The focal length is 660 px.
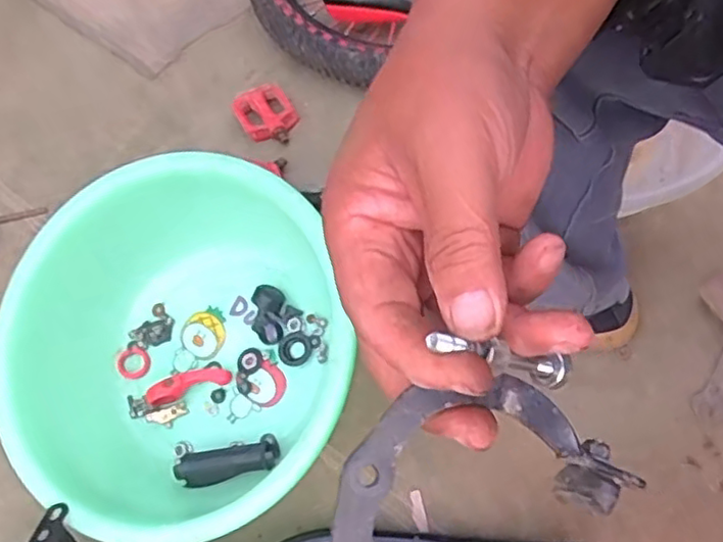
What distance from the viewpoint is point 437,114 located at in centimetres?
20.6

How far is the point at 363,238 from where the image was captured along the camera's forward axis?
221 mm

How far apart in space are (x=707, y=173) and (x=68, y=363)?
67.8 cm

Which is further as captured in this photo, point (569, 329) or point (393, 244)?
point (393, 244)

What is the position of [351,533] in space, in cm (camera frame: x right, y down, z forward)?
(-0.3, 8.1, 19.9)

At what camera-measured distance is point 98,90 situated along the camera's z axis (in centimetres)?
108.3

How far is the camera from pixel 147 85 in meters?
1.043

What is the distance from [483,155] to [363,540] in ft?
0.408

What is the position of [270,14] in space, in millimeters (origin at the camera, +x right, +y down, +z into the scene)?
(-119, -342, 950)

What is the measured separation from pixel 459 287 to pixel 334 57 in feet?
2.461

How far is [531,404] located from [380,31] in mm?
810

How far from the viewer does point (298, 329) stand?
702 millimetres

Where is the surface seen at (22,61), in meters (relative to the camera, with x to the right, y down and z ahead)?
(-0.526, -0.323, 1.143)

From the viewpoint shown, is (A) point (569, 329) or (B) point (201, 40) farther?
(B) point (201, 40)

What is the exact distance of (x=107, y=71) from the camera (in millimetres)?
1087

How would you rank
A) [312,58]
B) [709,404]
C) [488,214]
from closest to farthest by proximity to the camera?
[488,214] → [709,404] → [312,58]

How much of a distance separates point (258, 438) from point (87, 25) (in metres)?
0.774

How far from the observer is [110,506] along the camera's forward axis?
1.997 ft

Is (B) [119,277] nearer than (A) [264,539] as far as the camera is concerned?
No

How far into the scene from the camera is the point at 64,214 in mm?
673

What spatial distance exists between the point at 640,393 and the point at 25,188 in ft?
2.699

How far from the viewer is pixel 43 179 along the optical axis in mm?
946

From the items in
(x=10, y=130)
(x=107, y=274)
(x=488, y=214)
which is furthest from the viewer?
(x=10, y=130)
